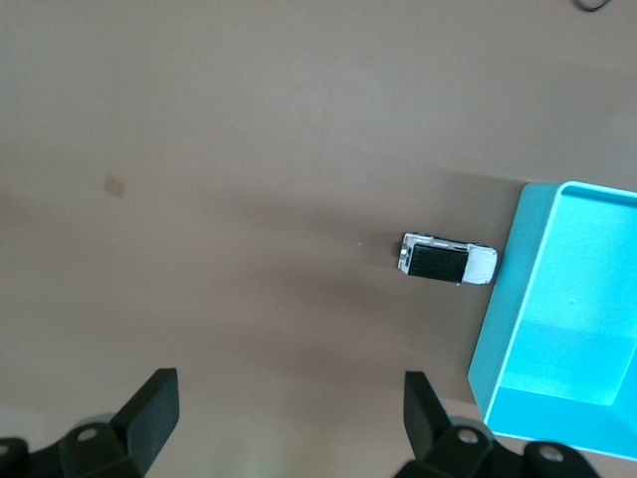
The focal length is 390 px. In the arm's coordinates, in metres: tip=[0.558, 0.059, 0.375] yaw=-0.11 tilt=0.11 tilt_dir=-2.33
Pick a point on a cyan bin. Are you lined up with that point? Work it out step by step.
Cyan bin: pixel (518, 289)
Where the gripper would land: (328, 228)
Offset right in the picture: about 0.227 m
Offset up in the picture: about -0.060 m
Picture right, in the arm's axes = (cos(yaw), sin(yaw)) = (cos(-0.11), sin(-0.11)) = (0.994, -0.110)
Picture up, in the arm's axes = (-sin(yaw), cos(yaw)) = (0.110, 0.994)
Move = offset right * picture right + offset up * picture up = 0.227 * (0.994, -0.110) + (-0.060) * (0.110, 0.994) = (0.219, -0.085) m
Goal = tip + move = (0.558, 0.059) + (0.219, -0.085) = (0.777, -0.026) m
Length of the move = sqrt(0.219^2 + (-0.085)^2) = 0.235 m
Lined up (within 0.02 m)? 0.235 >= 0.02, so no
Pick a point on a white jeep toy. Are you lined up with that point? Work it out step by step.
White jeep toy: pixel (448, 260)
Where the gripper would land: (328, 228)
Offset right in the picture: about 0.150 m
Offset up in the picture: about -0.032 m
Picture right, in the arm's axes = (cos(yaw), sin(yaw)) = (cos(-0.11), sin(-0.11)) = (0.994, -0.110)
Picture up, in the arm's axes = (-sin(yaw), cos(yaw)) = (0.110, 0.994)
Move = offset right * picture right + offset up * picture up = 0.150 * (0.994, -0.110) + (-0.032) * (0.110, 0.994) = (0.146, -0.048) m
Goal = tip + move = (0.558, 0.059) + (0.146, -0.048) = (0.704, 0.011) m
Length of the move = sqrt(0.146^2 + (-0.048)^2) = 0.154 m
Lined up (within 0.02 m)? 0.154 >= 0.02, so no
